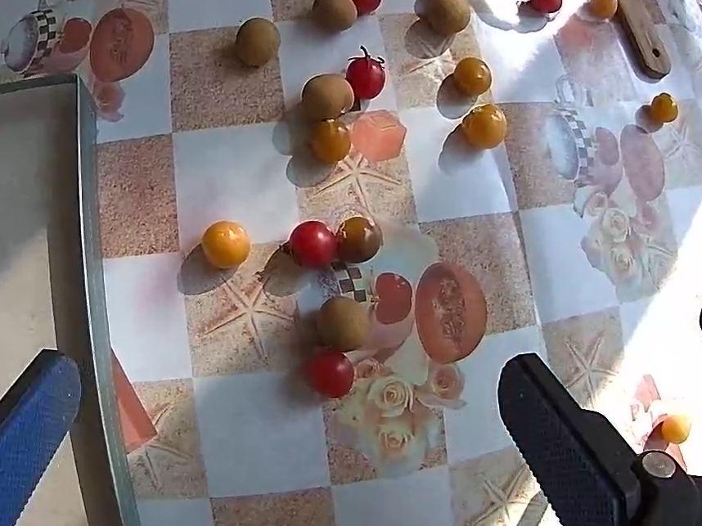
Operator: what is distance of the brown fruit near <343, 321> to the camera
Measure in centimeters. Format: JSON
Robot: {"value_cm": 23.2}
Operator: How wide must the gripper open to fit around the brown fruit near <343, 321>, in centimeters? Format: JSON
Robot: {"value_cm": 2.5}
